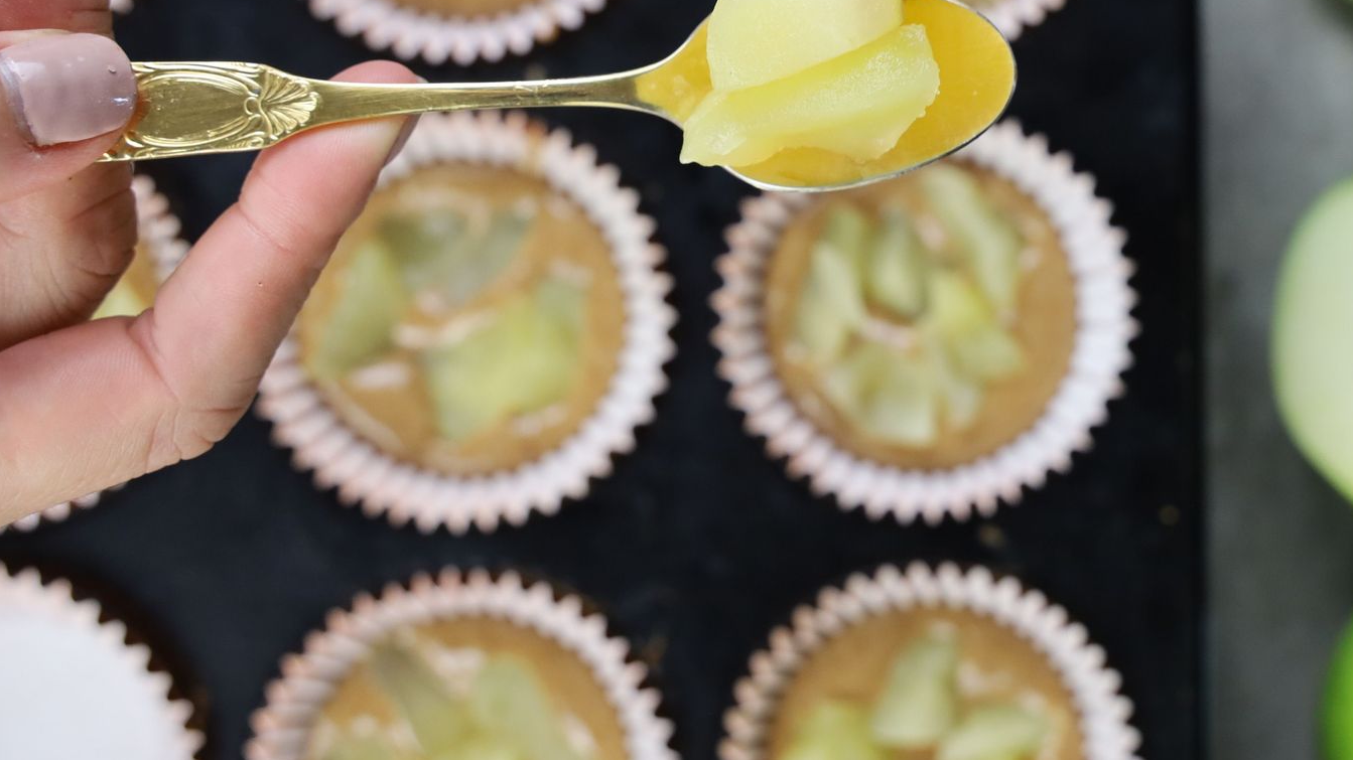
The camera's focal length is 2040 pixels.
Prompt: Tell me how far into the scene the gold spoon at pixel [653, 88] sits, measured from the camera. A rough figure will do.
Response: 26cm

